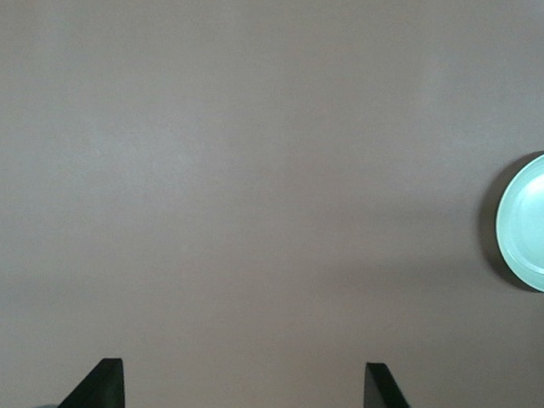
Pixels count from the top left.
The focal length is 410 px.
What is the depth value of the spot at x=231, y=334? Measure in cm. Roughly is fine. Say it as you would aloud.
Fifty-eight centimetres.
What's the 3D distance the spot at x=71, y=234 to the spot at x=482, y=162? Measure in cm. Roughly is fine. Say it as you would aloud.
Fifty-eight centimetres.
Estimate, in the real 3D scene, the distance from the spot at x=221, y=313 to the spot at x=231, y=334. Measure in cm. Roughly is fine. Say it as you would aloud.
Three centimetres.
